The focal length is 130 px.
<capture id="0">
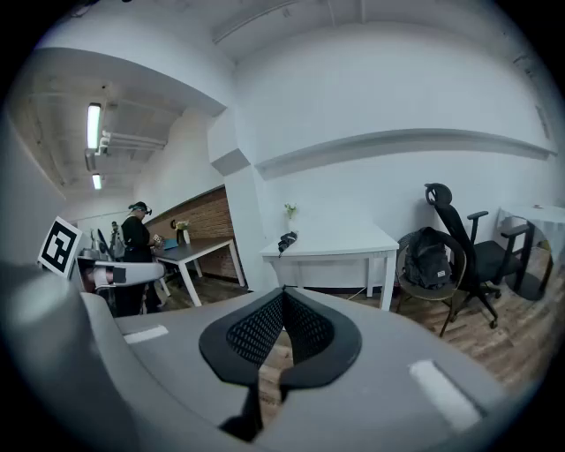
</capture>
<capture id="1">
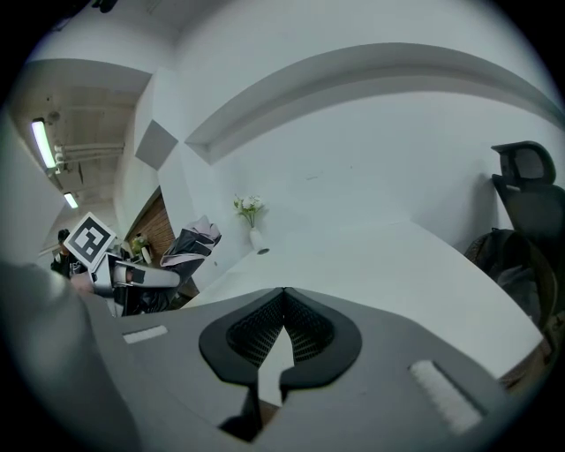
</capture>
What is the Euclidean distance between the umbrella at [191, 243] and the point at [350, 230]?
about 57.8 centimeters
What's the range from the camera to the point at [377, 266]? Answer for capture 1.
about 30.0 centimeters
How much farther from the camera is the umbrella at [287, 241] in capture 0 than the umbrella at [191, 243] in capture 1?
60.1 centimeters
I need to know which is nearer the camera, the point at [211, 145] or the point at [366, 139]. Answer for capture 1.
the point at [366, 139]
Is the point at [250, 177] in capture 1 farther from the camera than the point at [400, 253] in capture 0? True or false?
false
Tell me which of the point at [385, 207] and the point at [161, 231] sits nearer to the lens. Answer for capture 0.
the point at [385, 207]
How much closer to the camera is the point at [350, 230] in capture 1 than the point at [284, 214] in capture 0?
81.3 centimeters
